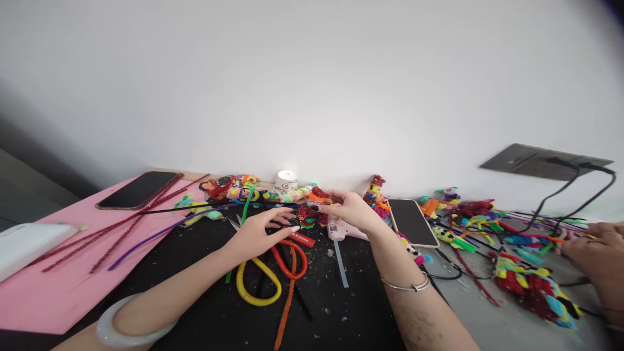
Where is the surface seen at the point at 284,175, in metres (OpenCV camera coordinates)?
(-0.072, -0.003, 0.398)

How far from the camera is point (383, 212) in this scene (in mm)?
405

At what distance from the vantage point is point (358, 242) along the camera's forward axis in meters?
0.336

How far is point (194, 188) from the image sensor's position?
0.385 m

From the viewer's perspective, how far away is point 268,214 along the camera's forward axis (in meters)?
0.267

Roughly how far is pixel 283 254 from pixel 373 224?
0.603 ft

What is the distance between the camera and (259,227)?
0.248m

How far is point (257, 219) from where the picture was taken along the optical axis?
0.255 m

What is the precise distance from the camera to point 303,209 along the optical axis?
29.2cm

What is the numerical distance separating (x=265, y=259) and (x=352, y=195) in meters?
0.216

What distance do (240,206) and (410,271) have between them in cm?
34.2

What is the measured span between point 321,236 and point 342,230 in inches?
1.99

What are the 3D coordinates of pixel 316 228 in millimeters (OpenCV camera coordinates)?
(11, 157, 348)

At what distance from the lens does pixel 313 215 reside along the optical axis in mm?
307

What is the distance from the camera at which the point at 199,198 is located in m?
0.363

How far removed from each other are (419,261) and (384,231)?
0.156m

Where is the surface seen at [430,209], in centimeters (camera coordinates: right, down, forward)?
(33.1, 12.4, 42.9)
